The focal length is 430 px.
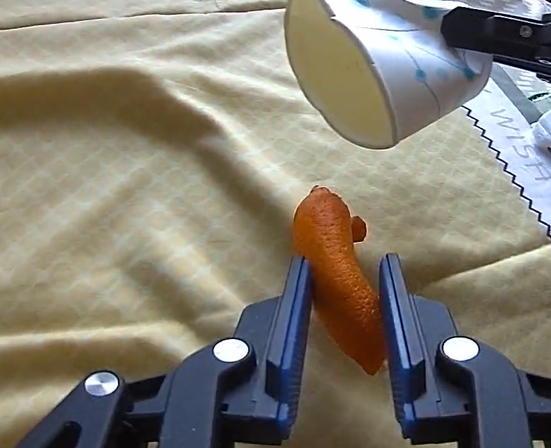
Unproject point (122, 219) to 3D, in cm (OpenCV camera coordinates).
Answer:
(-6.5, 0.0, 17.5)

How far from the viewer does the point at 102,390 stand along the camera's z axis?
0.07 m

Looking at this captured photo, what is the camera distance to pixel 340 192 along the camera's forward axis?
0.661 feet

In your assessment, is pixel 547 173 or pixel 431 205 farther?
pixel 547 173

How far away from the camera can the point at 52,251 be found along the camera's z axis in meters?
0.16

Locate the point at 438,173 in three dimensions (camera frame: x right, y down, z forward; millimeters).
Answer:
(87, -26, 218)

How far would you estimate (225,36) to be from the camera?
0.855 feet

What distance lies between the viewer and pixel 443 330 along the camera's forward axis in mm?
88

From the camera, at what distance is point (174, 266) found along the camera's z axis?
0.17 meters

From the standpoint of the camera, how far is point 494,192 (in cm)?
21.5

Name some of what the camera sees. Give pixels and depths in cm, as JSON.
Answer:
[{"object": "orange peel", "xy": [338, 274], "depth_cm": 11.9}, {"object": "yellow tablecloth", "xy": [72, 183], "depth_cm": 18.2}, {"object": "paper cup", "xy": [373, 71], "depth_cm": 13.9}]

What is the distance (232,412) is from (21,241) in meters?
0.13

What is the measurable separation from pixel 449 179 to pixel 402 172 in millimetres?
28

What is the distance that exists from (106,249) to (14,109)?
10.5cm

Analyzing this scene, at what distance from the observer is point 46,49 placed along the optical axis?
0.23 m

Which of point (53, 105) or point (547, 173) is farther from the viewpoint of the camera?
point (547, 173)

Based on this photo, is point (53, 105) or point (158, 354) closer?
point (158, 354)

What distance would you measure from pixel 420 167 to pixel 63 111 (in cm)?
19.3
